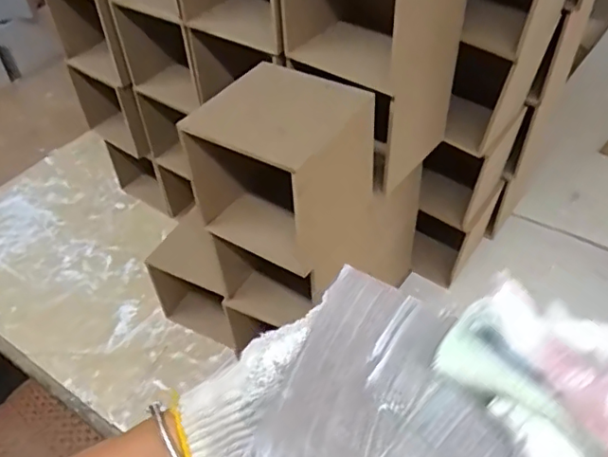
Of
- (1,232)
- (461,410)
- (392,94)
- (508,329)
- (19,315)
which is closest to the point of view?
(508,329)

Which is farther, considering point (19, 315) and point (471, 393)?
point (19, 315)

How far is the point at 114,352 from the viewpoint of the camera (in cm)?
68.6

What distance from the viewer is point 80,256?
31.58 inches

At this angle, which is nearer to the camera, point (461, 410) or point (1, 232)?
point (461, 410)

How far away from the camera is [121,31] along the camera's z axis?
0.635m

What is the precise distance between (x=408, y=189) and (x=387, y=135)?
0.124 m

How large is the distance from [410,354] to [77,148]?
0.862 m

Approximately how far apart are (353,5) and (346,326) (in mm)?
357

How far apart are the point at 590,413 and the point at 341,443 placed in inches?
4.09

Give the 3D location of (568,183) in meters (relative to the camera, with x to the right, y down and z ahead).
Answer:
(0.395, -0.067, 0.849)

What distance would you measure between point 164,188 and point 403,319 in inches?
23.38

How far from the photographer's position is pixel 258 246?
1.638ft

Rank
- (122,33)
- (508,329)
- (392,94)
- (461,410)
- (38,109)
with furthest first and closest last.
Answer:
(38,109) → (122,33) → (392,94) → (461,410) → (508,329)

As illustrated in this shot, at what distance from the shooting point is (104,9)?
23.97 inches

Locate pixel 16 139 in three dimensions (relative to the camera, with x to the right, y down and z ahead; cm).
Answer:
(-52.5, -16.2, 104.0)

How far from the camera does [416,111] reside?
0.496 meters

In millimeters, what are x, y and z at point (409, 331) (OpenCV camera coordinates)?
(53, 52, 286)

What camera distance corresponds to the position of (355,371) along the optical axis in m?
0.273

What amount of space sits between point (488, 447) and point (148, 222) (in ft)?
2.231

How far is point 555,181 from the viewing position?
0.848m

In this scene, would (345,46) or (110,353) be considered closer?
(345,46)

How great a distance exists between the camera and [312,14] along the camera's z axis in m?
0.500
